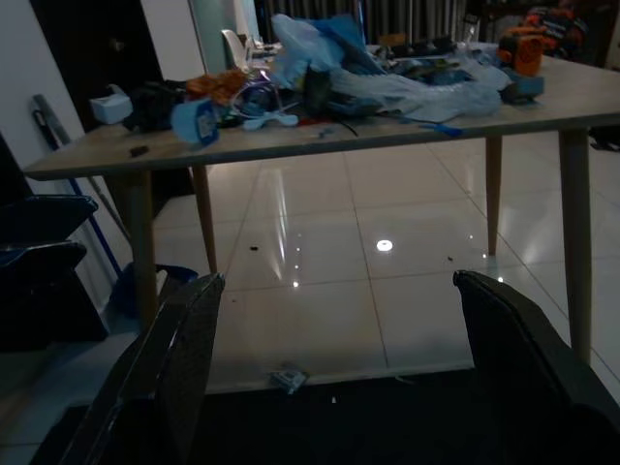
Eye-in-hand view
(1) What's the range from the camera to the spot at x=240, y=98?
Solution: about 88.3 cm
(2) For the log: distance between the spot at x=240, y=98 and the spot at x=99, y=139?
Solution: about 36.7 cm
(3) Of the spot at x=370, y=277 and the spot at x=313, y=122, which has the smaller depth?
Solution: the spot at x=313, y=122
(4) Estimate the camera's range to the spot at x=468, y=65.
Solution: about 85.6 cm
